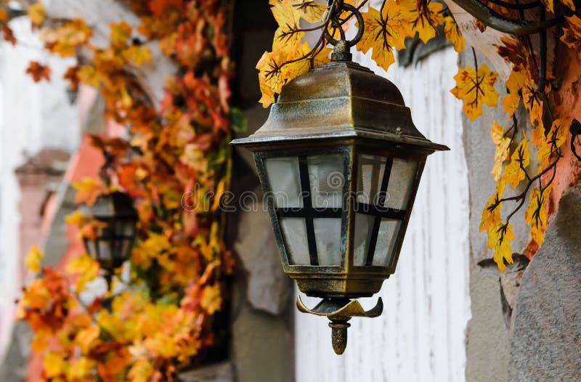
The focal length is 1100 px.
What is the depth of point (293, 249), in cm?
119.5
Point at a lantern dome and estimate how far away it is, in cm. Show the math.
Location: (340, 109)
Edges: (234, 141), (447, 148)
Size in pixels = √((447 − 234)² + (148 − 141)²) = 213 px
Real size ≈ 22.7 cm
Depth = focal length × real size ÷ size in pixels = 1100 × 22.7 ÷ 213 = 117.2 cm
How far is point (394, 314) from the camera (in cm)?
177.0
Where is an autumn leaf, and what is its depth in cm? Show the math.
Location: (500, 149)
Edges: (495, 120), (500, 178)
Size in pixels = √((500 − 495)² + (178 − 120)²) = 58 px
Real size ≈ 7.0 cm
Depth = focal length × real size ÷ size in pixels = 1100 × 7.0 ÷ 58 = 132.8 cm
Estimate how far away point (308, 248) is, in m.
1.178
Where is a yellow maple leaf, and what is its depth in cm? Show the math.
Location: (383, 33)
Edges: (379, 65), (386, 3)
Size in pixels = √((386 − 379)² + (65 − 3)²) = 62 px
Real size ≈ 7.2 cm
Depth = focal length × real size ÷ size in pixels = 1100 × 7.2 ÷ 62 = 127.7 cm
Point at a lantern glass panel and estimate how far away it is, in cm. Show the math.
Location: (309, 206)
Edges: (302, 155), (317, 264)
Size in pixels = √((317 − 302)² + (264 − 155)²) = 110 px
Real size ≈ 11.7 cm
Depth = focal length × real size ÷ size in pixels = 1100 × 11.7 ÷ 110 = 117.0 cm
